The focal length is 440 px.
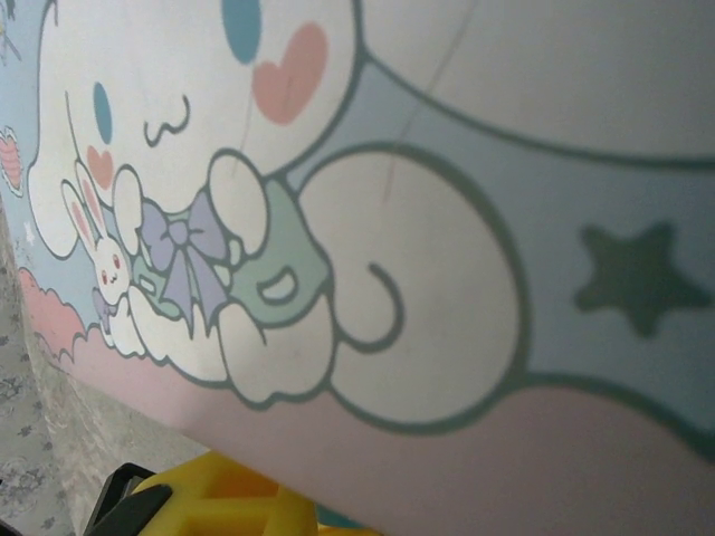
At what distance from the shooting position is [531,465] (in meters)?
0.042

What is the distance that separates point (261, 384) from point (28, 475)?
2.127 feet

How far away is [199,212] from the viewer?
0.062 meters

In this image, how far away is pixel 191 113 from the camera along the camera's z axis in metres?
0.060

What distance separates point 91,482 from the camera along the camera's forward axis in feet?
1.326

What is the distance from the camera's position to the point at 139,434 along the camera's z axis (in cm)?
29.2

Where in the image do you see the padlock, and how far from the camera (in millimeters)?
[335,520], 62 millimeters

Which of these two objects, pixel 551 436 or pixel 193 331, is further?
pixel 193 331

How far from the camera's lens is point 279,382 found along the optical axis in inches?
2.33

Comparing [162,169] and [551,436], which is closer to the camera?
[551,436]

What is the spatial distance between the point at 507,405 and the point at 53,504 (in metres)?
0.688

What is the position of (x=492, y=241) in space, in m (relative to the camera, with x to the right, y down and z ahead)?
(0.013, -0.002, 0.041)

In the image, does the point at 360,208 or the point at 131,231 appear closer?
the point at 360,208

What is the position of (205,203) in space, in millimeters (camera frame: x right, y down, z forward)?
(-22, -9, 61)

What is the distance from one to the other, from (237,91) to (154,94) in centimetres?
1.9

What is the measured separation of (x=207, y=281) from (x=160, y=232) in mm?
13

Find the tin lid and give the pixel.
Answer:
(448, 223)

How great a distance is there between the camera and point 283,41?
4.8 cm

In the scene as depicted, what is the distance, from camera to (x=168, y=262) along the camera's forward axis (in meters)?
0.070
